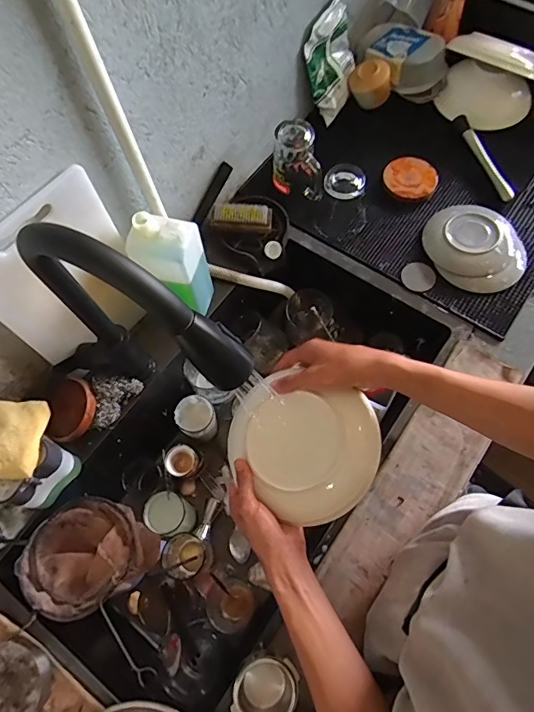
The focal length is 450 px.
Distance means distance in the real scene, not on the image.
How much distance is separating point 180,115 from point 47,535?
631 mm

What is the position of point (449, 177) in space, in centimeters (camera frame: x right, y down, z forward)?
(35.1, -34.3, 87.2)

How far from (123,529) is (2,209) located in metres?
0.43

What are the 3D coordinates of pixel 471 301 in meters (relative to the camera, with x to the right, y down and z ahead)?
(0.349, -0.094, 0.774)

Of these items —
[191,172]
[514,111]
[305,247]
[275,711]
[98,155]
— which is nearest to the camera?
[275,711]

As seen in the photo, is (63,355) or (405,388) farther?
(63,355)

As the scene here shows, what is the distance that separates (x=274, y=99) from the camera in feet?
2.74

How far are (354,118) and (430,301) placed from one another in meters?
0.44

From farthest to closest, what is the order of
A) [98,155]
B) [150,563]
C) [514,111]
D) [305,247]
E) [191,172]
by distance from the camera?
[514,111] > [305,247] > [191,172] > [150,563] > [98,155]

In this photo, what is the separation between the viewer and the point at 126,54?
52.7 centimetres

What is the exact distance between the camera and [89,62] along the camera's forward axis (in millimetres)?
473

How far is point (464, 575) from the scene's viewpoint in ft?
1.36

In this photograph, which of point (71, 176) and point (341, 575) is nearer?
point (71, 176)

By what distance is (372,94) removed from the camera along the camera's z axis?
936 millimetres

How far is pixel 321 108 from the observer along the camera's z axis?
929mm

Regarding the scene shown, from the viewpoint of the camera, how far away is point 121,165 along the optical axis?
1.990 feet

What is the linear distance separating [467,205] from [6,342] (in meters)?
0.79

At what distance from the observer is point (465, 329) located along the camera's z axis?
0.76 metres

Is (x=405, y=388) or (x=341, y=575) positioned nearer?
(x=405, y=388)

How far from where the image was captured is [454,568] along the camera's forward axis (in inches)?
16.95

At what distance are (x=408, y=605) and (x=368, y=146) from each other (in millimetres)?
825

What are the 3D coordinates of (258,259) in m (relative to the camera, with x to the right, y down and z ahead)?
(-0.015, -0.173, 0.811)

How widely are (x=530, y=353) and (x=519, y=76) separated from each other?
0.56 meters
